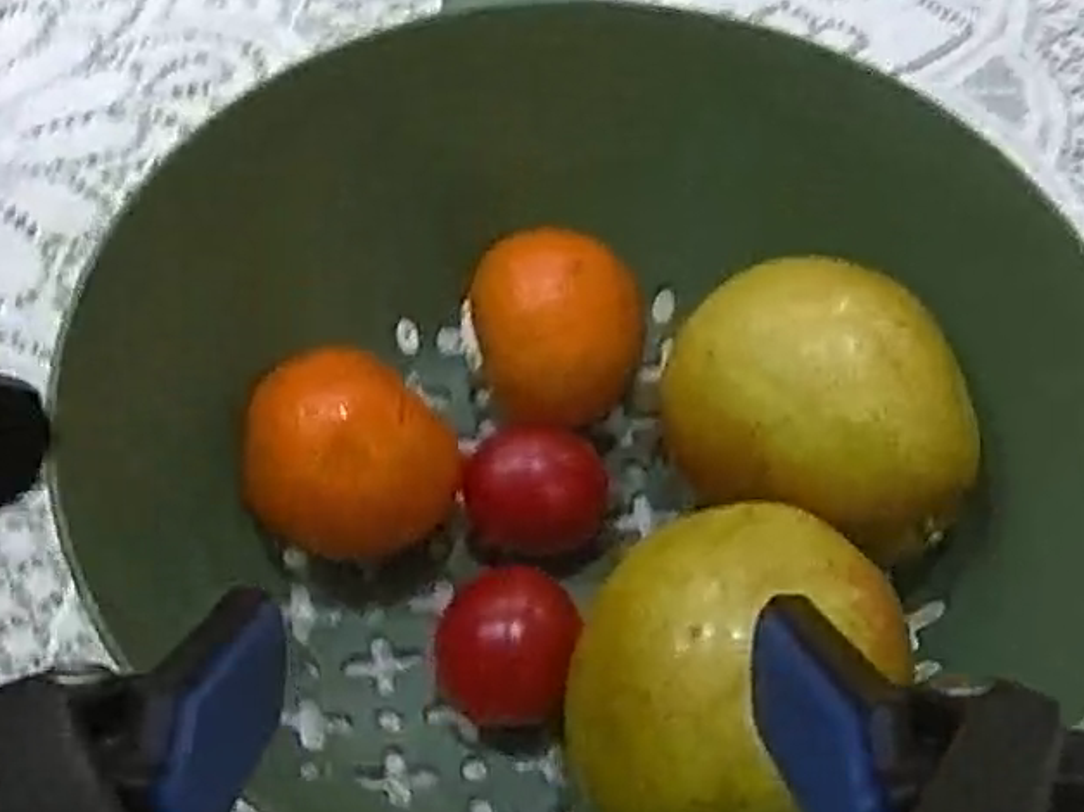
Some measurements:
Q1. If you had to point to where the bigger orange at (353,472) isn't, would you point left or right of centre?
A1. right

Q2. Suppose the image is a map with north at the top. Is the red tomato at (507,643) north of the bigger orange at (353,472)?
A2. no

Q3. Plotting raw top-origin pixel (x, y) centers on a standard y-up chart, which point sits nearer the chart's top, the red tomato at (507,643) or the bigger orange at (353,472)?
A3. the red tomato

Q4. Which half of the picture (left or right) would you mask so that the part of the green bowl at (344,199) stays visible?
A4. right

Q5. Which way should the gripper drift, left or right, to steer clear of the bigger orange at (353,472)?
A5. right

